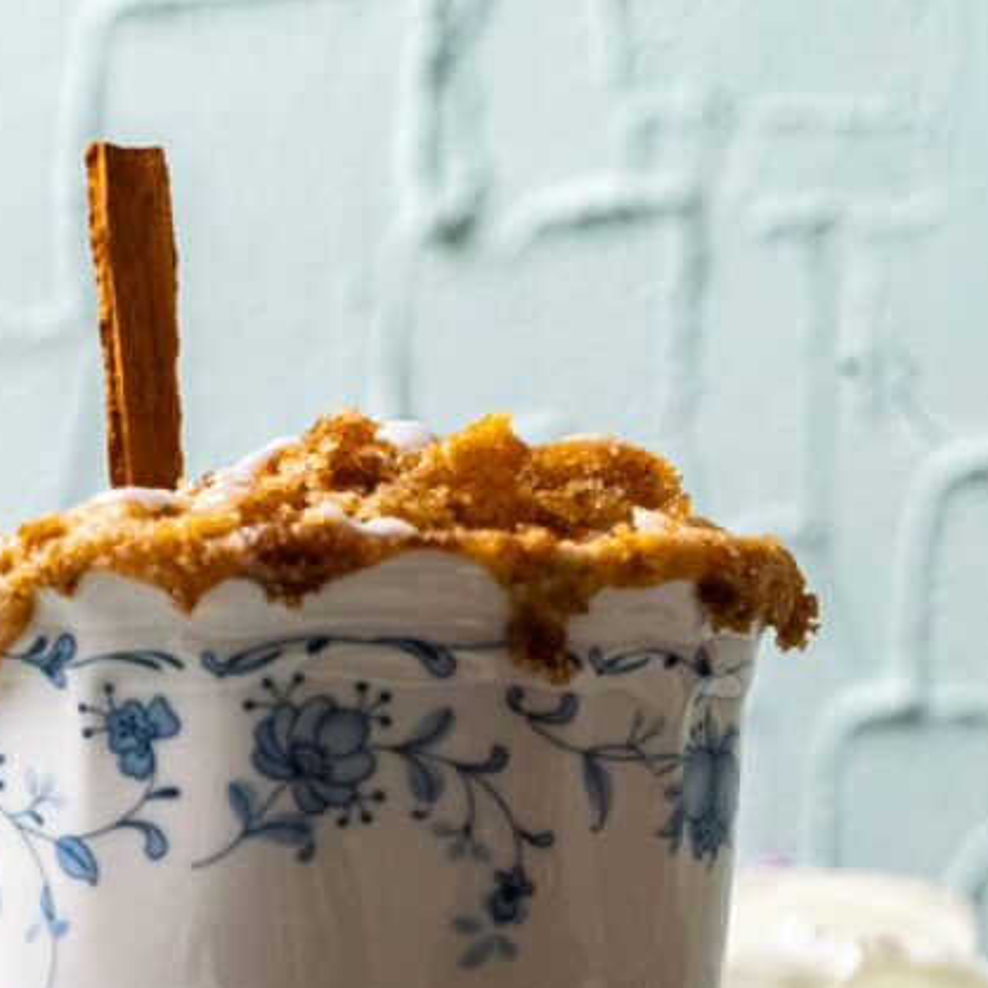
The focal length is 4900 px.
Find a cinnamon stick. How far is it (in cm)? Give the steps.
Location: (135, 310)
Endpoints: (126, 150), (147, 483)
Size in pixels = sqrt((147 - 126)^2 + (483 - 150)^2) = 334 px
Physical size: about 3.6 cm
Depth = focal length * physical size / size in pixels = 4900 * 3.6 / 334 = 52.8 cm
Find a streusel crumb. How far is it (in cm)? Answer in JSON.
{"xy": [327, 537], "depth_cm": 47.6}
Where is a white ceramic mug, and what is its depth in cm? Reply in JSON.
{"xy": [336, 953], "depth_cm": 48.2}
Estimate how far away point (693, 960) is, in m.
0.504
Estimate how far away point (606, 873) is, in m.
0.492
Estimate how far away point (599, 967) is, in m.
0.492
